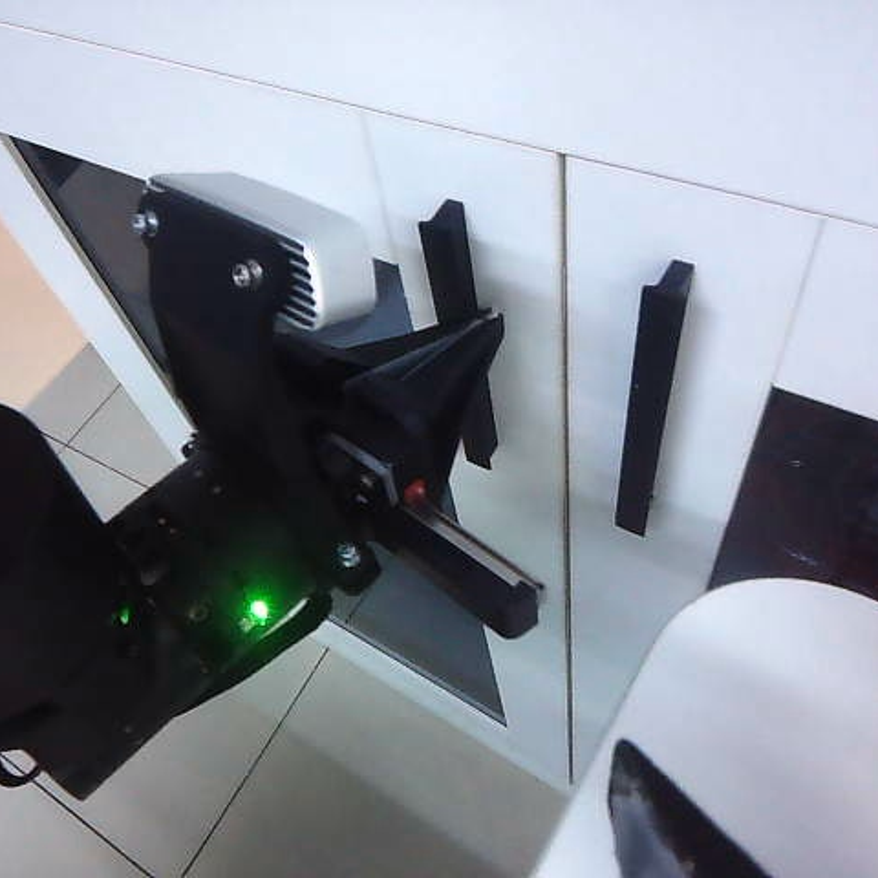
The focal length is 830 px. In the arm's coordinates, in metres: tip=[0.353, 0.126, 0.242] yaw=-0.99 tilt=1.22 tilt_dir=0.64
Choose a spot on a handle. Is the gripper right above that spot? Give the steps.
Handle: pixel (664, 300)
Spot straight below the gripper: below the picture
Gap right in the picture ≈ 0.081 m
Gap up in the picture ≈ 0.149 m
Picture right, in the arm's axes = (cos(yaw), sin(yaw)) = (cos(-0.99), sin(-0.99)) = (0.549, -0.836)
Picture up, in the arm's axes = (-sin(yaw), cos(yaw)) = (0.836, 0.549)
Move = gap right × picture right + gap up × picture up = 0.081 × (0.549, -0.836) + 0.149 × (0.836, 0.549) = (0.169, 0.014) m
Goal = tip + move = (0.353, 0.126) + (0.169, 0.014) = (0.522, 0.140) m
Distance to move = √(0.169² + 0.014²) = 0.170 m
Lined up (within 0.02 m)? 0.170 ≥ 0.02, so no
